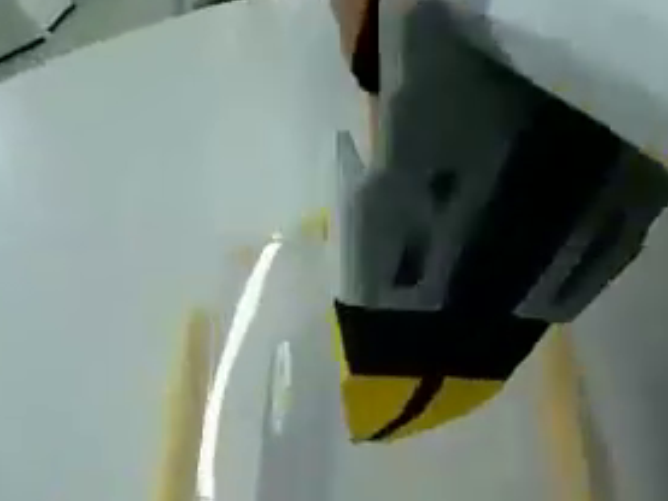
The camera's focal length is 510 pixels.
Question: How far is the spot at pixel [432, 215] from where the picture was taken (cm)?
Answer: roughly 9.3 cm

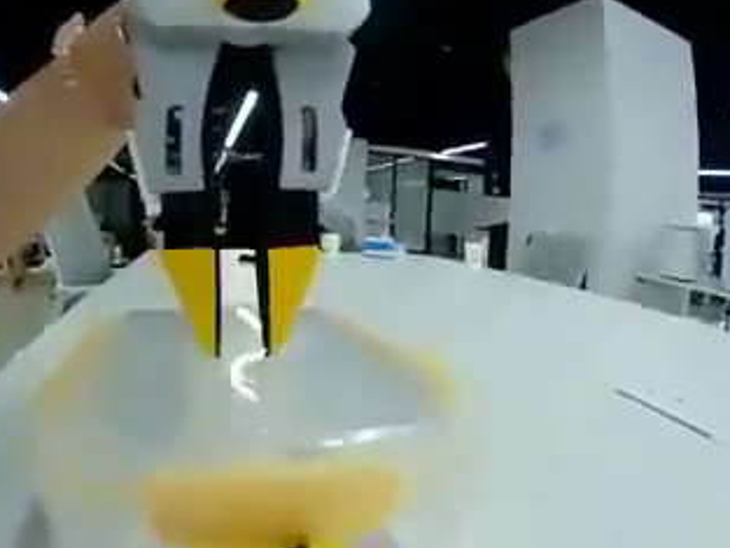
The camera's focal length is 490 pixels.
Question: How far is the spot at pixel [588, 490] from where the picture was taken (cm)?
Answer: roughly 24.3 cm

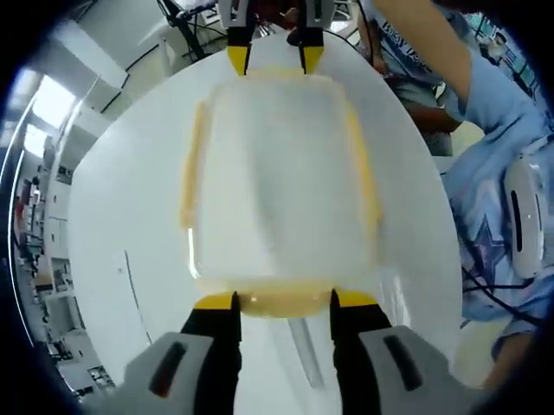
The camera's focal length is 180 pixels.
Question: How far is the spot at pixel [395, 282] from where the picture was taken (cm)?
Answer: roughly 18.1 cm

